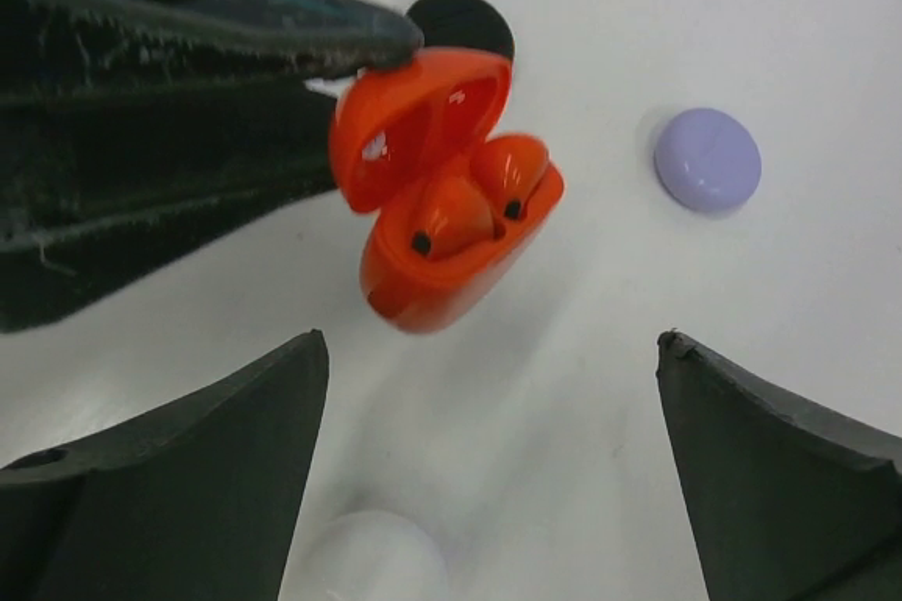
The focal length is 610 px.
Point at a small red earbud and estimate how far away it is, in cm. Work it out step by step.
Pixel: (507, 167)
Edge pixels: (473, 153), (537, 186)
Size in the image = √((537 − 473)² + (186 − 153)²) = 72 px
Real size ≈ 1.4 cm
Distance from the camera = focal length × real size ÷ size in the image = 610 × 1.4 ÷ 72 = 11.9 cm
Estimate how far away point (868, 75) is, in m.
0.344
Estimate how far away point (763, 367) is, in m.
0.258
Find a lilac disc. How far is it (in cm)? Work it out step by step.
Pixel: (709, 164)
Edge pixels: (670, 123), (746, 199)
Size in the image = √((746 − 670)² + (199 − 123)²) = 107 px
Real size ≈ 4.7 cm
Distance from the camera = focal length × real size ÷ size in the image = 610 × 4.7 ÷ 107 = 26.8 cm
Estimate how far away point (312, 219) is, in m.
0.223
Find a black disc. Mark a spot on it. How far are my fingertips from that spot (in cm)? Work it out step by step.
Where the fingertips would meet: pixel (491, 344), depth ≈ 14.9 cm
Black disc: pixel (456, 19), depth ≈ 25.1 cm
Ahead = object depth − fingertip depth = 25.1 − 14.9 = 10.2 cm
Right of the fingertips ≈ -1.6 cm
Down from the fingertips ≈ -12.3 cm
Total distance = √(ahead² + right² + down²) = √(10.2² + (-1.6)² + (-12.3)²) = 16.1 cm
